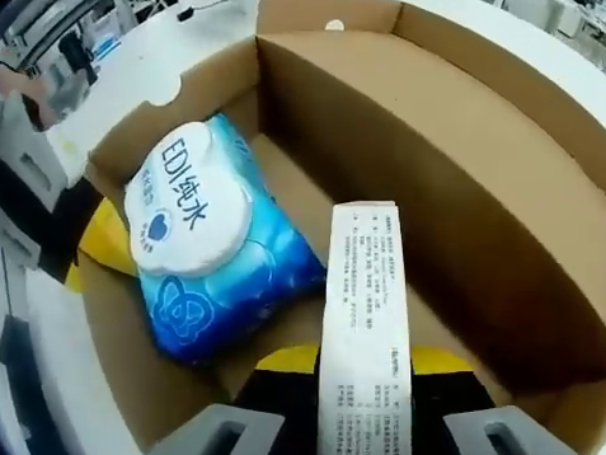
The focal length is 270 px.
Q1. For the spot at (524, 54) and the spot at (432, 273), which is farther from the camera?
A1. The spot at (524, 54).

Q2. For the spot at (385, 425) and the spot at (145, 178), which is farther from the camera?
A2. The spot at (145, 178).

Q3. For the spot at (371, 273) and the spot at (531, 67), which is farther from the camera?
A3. The spot at (531, 67).

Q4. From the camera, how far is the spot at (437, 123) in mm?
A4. 93 millimeters.

